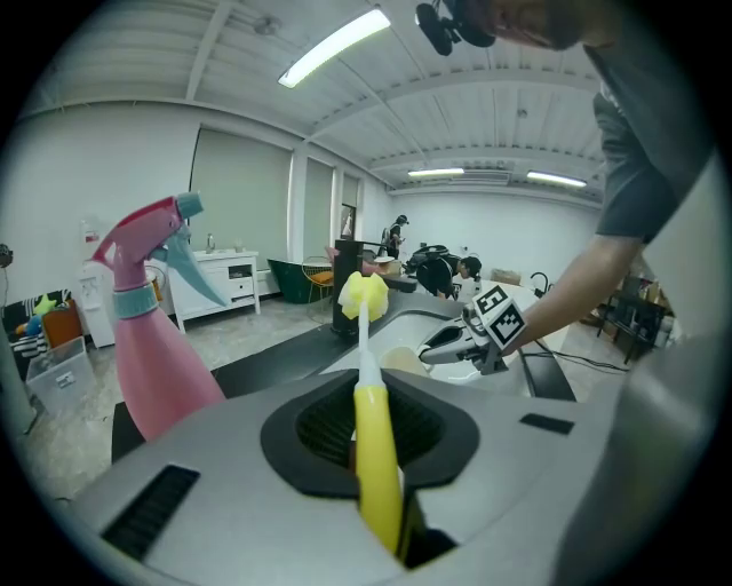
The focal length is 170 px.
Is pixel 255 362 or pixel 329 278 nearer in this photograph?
pixel 255 362

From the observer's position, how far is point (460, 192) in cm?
386.7

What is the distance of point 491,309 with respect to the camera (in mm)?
237

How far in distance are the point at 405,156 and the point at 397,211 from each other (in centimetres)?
197.2

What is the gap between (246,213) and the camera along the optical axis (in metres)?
2.17

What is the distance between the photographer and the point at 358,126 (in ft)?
7.30

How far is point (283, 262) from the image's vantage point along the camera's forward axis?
2.13m

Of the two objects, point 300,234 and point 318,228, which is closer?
point 300,234

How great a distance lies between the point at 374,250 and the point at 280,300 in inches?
119.17

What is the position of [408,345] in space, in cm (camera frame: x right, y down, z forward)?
(10.9, 14.1, 39.5)

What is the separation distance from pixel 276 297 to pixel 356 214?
2816 millimetres

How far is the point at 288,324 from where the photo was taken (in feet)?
6.23

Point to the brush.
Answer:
(371,424)

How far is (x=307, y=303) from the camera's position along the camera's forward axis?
2578 millimetres

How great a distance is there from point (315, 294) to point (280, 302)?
0.56m

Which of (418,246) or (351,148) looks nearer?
(351,148)

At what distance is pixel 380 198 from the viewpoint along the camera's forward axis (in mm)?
4558

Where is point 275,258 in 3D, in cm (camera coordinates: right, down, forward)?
(-151.4, -48.7, 273.6)
